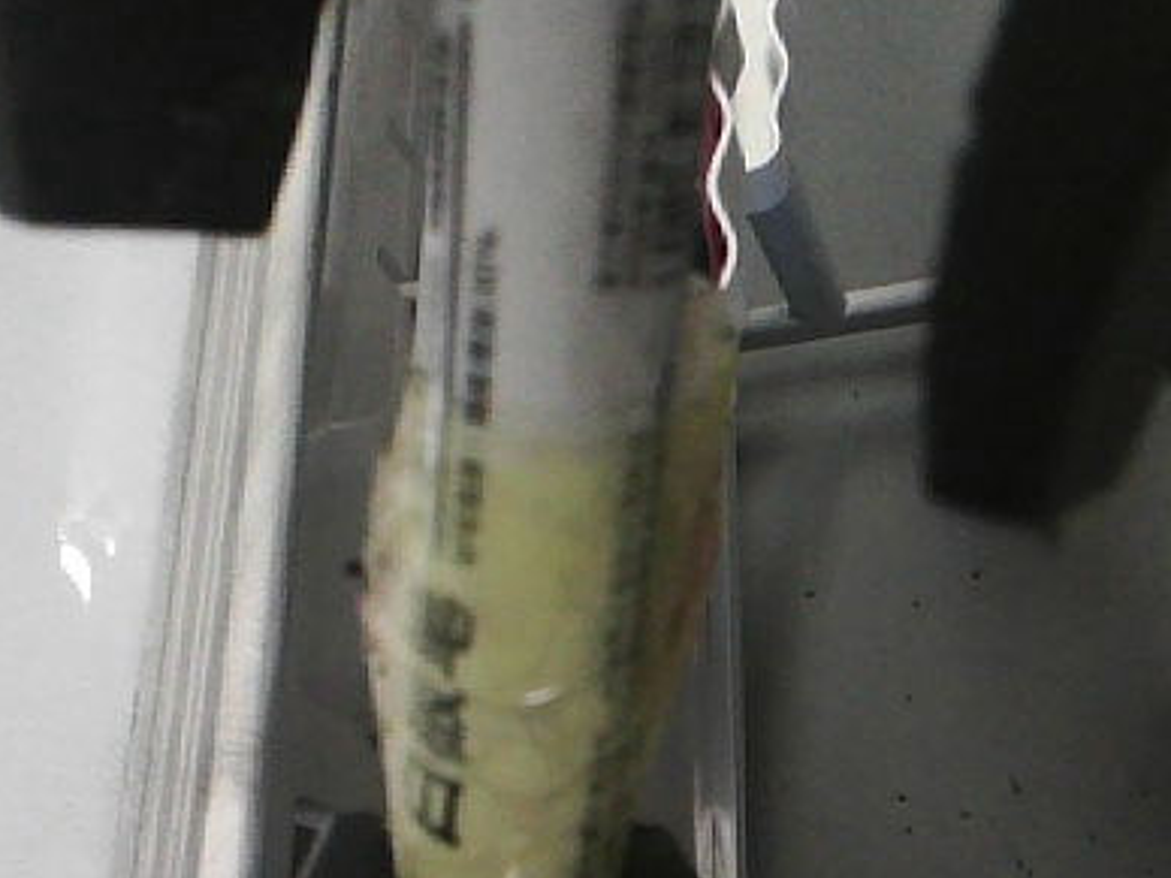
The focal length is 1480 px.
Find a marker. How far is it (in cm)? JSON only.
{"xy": [547, 604], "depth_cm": 7.8}
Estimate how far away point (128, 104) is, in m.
0.09
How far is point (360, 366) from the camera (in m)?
0.24
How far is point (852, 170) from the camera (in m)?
1.15
